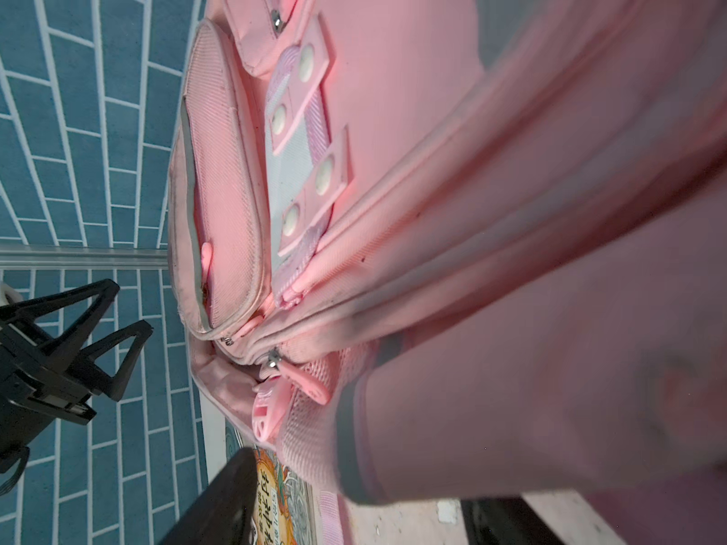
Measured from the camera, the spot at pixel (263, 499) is 30 cm away.
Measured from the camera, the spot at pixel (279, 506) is 27 cm away.
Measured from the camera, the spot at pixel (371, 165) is 10 cm away.
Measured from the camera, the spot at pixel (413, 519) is 15 cm away.
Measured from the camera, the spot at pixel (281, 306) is 15 cm away.
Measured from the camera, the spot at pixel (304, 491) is 24 cm away.
